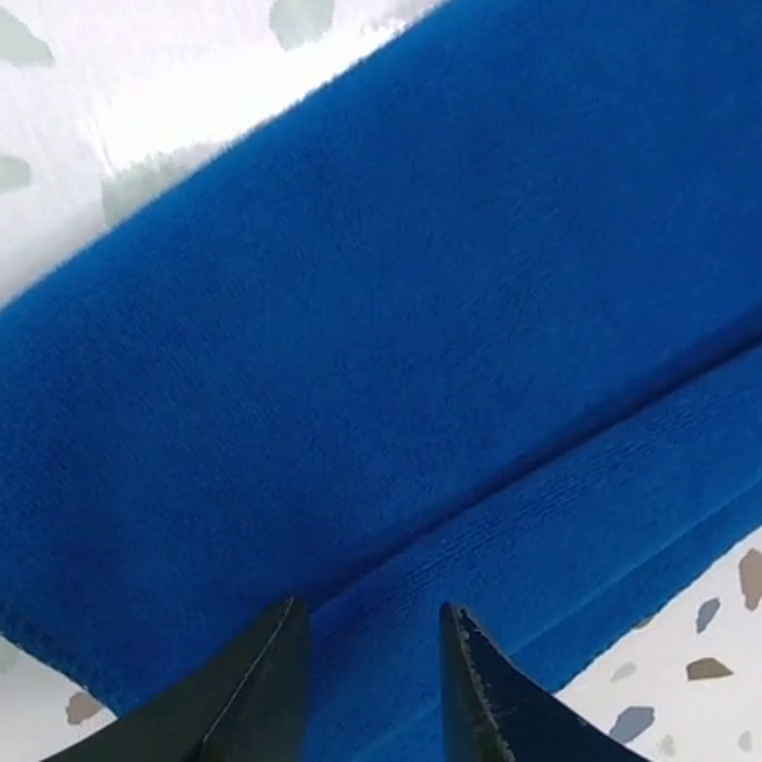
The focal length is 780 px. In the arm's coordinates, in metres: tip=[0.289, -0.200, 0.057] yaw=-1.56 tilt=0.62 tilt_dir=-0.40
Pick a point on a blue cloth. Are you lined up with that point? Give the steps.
Blue cloth: at (506, 329)
Going straight down, the gripper lands at: (338, 561)
Gap right in the image ≈ 0.039 m
Gap up in the image ≈ 0.051 m
Image right, in the arm's axes = (cos(yaw), sin(yaw)) = (cos(-1.56), sin(-1.56)) = (0.011, -1.000)
Image up, in the arm's axes = (-sin(yaw), cos(yaw)) = (1.000, 0.011)
Move = gap right × image right + gap up × image up = 0.039 × (0.011, -1.000) + 0.051 × (1.000, 0.011) = (0.051, -0.038) m
Goal = tip + move = (0.289, -0.200) + (0.051, -0.038) = (0.340, -0.238) m
Distance to move = √(0.051² + (-0.038)²) = 0.064 m
Lined up (within 0.02 m)? 0.064 ≥ 0.02, so no
